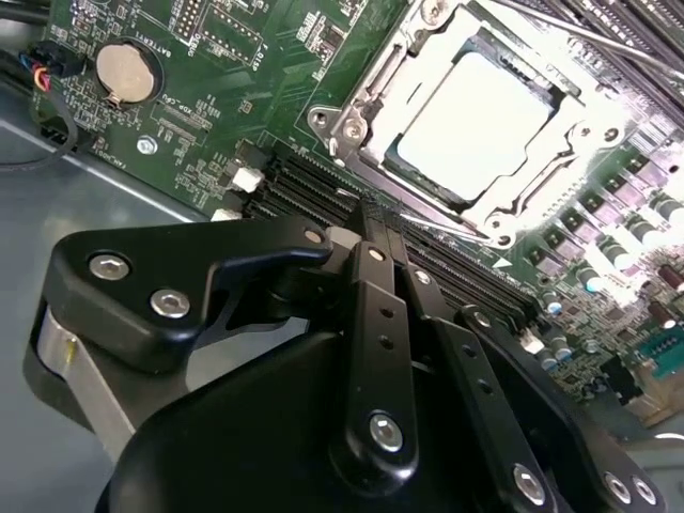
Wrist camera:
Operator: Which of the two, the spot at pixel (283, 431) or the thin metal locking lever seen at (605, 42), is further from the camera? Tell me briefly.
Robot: It's the thin metal locking lever seen at (605, 42).
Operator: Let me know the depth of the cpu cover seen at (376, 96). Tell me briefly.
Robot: That's 14.8 cm.
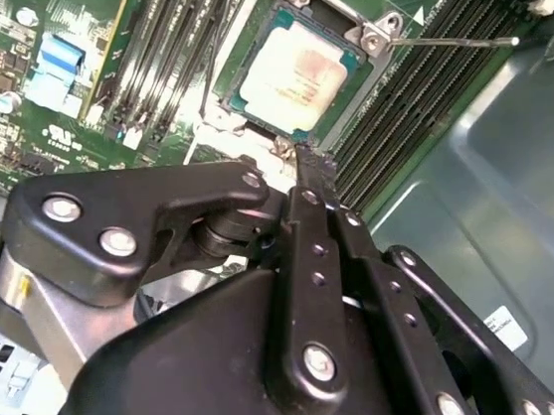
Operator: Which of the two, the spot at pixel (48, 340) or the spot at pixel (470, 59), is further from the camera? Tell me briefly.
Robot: It's the spot at pixel (470, 59).
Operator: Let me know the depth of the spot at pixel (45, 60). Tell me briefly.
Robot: That's 18.4 cm.
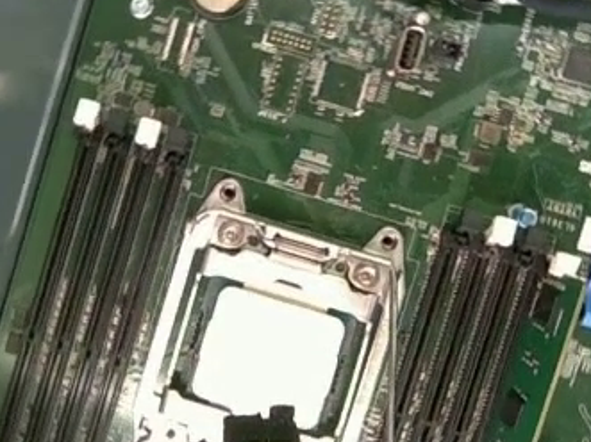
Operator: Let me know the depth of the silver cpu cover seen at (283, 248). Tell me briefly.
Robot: That's 23.4 cm.
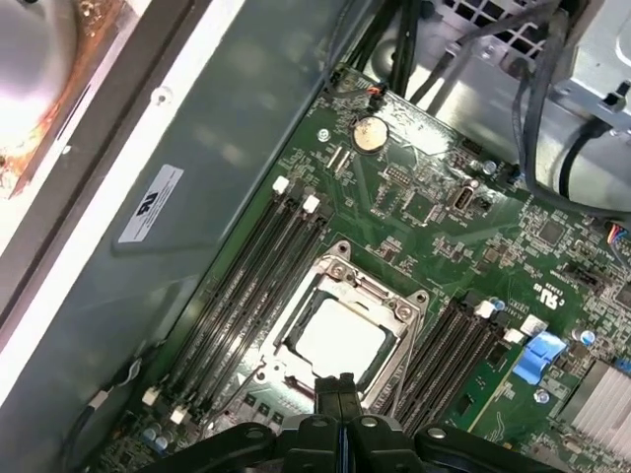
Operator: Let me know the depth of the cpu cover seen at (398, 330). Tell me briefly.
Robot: That's 23.0 cm.
